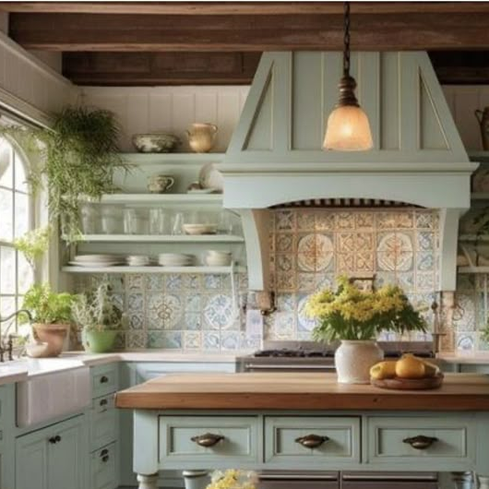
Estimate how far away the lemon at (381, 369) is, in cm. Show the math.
Edges: (369, 369), (395, 369)
Actual size ≈ 9.6 cm
Apparent size = 395 - 369 = 26 px
Focal length ≈ 810 px
Distance from the camera = focal length × actual size / apparent size = 810 × 9.6 / 26 = 299.1 cm
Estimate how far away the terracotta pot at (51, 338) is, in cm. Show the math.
Edges: (32, 330), (70, 330)
Actual size ≈ 24.1 cm
Apparent size = 70 - 32 = 38 px
Distance from the camera = focal length × actual size / apparent size = 810 × 24.1 / 38 = 513.7 cm
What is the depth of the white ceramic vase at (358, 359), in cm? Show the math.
Edges: (334, 356), (383, 356)
Actual size ≈ 19.6 cm
Apparent size = 383 - 334 = 49 px
Distance from the camera = focal length × actual size / apparent size = 810 × 19.6 / 49 = 324.0 cm
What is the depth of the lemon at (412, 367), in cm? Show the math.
Edges: (395, 366), (425, 366)
Actual size ≈ 11.2 cm
Apparent size = 425 - 395 = 30 px
Distance from the camera = focal length × actual size / apparent size = 810 × 11.2 / 30 = 302.4 cm
